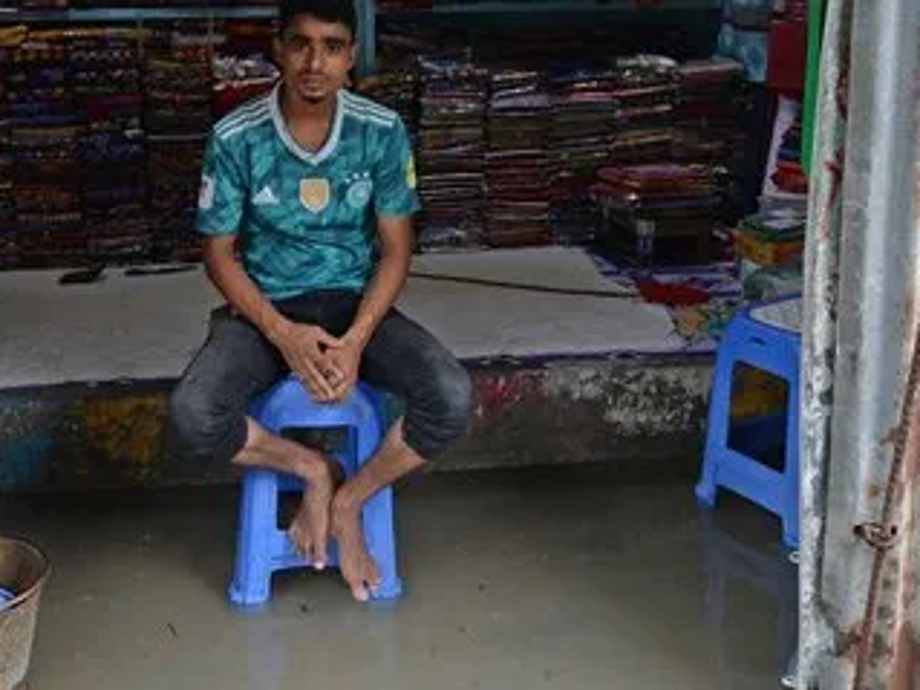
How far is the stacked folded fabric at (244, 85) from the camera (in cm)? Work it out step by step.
Edges: (213, 77), (276, 77)
Real size ~ 23.6 cm
Size in the image = 276 - 213 = 63 px
Focal length ~ 1480 px
Depth = focal length * real size / size in the image = 1480 * 23.6 / 63 = 554.4 cm
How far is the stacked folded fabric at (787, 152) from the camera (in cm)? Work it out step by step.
Edges: (795, 116), (800, 195)
Real size ~ 25.2 cm
Size in the image = sqrt((800 - 795)**2 + (195 - 116)**2) = 79 px
Depth = focal length * real size / size in the image = 1480 * 25.2 / 79 = 472.1 cm
